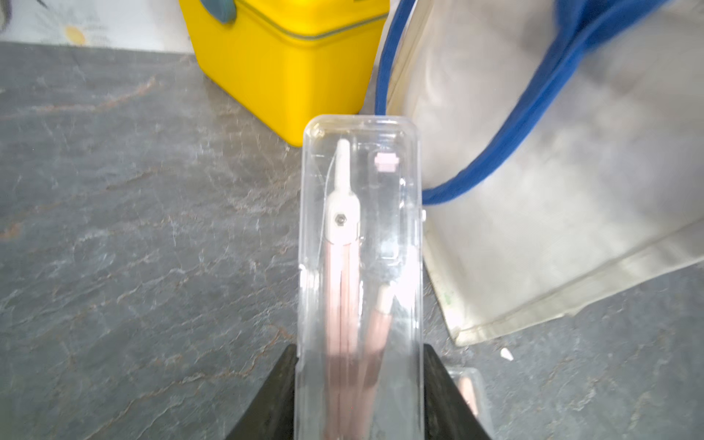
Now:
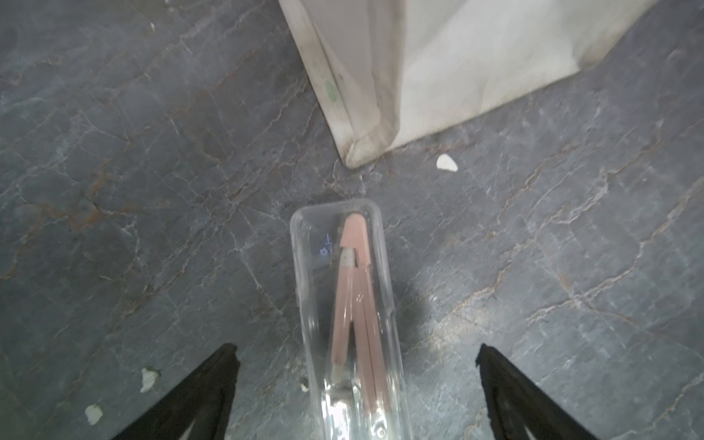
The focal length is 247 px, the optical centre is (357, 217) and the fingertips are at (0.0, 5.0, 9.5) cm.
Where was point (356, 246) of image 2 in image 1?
[468, 400]
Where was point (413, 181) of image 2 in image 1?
[490, 362]
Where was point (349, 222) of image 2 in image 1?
[463, 382]
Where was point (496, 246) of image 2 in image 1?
[542, 419]
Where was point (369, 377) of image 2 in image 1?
out of view
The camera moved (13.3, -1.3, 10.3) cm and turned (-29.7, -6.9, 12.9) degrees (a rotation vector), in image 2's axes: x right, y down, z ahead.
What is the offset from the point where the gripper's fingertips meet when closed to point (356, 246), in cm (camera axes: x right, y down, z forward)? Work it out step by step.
Same point in image 1: (468, 400)
Lens distortion: small
With the camera's turn undone = (468, 400) rotated by (29.7, 6.9, -12.9) degrees = (503, 226)
Shift in x = 503 - 356 = 147 px
Pixels from centre = 503 - 357 = 146 px
Depth = (focal length * move right - pixels from centre * move ahead) / shift = (247 * 13.3 - 146 * 10.3) / 147 = (3285.1 - 1503.8) / 147 = 1781.3 / 147 = 12.1 cm
Right of the camera = (x - centre x) * depth / focal length = (356 - 357) * 12.1 / 247 = 0.0 cm
Down from the camera = (y - centre y) * depth / focal length = (246 - 217) * 12.1 / 247 = 1.4 cm
Offset = (right, down, depth) - fingertips = (0.0, 1.4, 12.1) - (0.0, 5.0, 9.5) = (0.0, -3.6, 2.6) cm
Between the fingers? no
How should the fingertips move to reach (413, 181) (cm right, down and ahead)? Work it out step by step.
Same point in image 1: (490, 362)
Lens distortion: small
With the camera's turn undone = (490, 362) rotated by (29.7, 6.9, -12.9) degrees = (527, 192)
Shift in x = 527 - 413 = 114 px
Pixels from centre = 527 - 357 = 170 px
Depth = (focal length * move right - pixels from centre * move ahead) / shift = (247 * 13.3 - 170 * 10.3) / 114 = (3285.1 - 1751) / 114 = 1534.1 / 114 = 13.5 cm
Right of the camera ≈ 3.1 cm
Down from the camera ≈ -1.8 cm
Offset = (right, down, depth) - fingertips = (3.1, -1.8, 13.5) - (0.0, 5.0, 9.5) = (3.1, -6.8, 4.0) cm
Between the fingers? no
